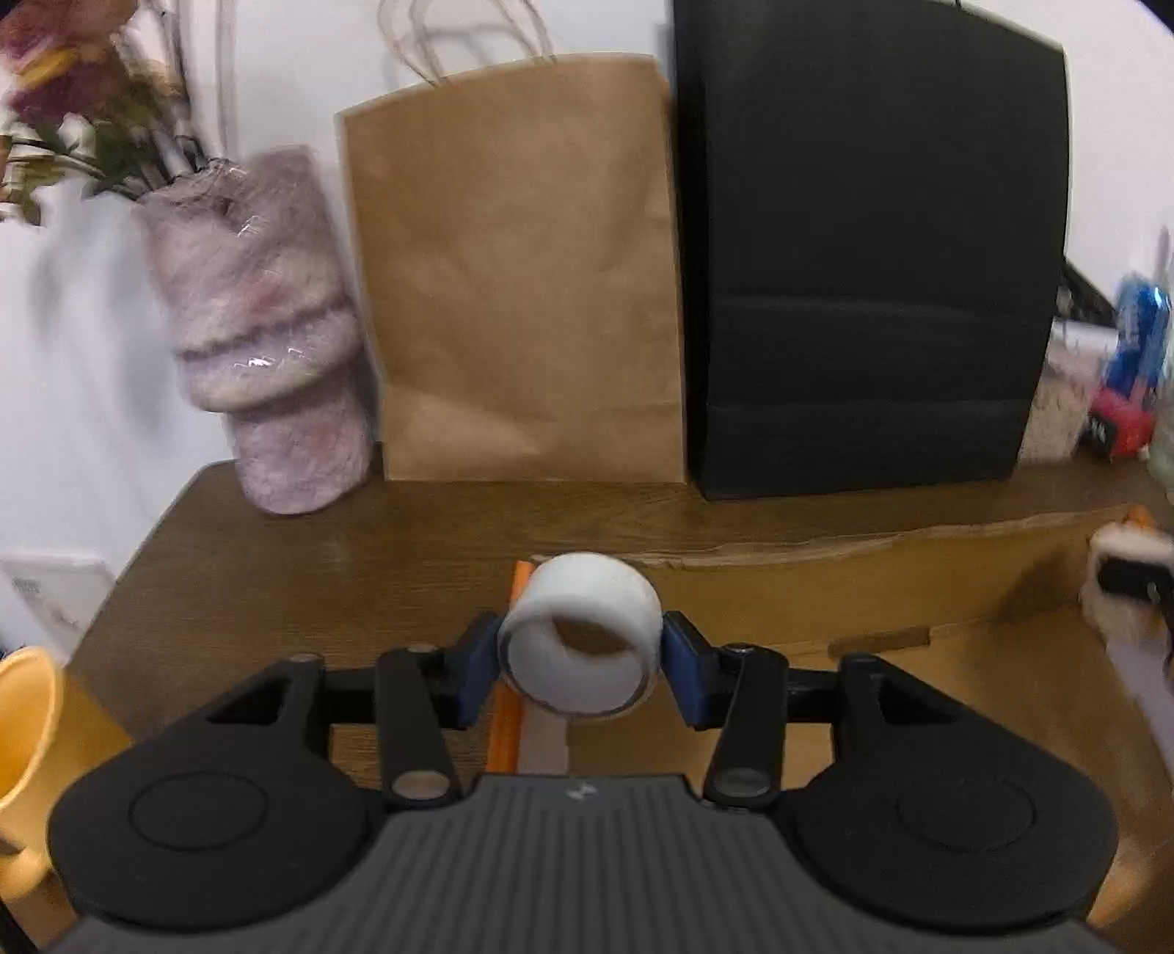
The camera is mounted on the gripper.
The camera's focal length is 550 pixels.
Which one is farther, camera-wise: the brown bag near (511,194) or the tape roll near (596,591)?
The brown bag
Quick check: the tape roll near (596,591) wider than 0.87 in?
Yes
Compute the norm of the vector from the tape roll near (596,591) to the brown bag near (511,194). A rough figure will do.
10 in
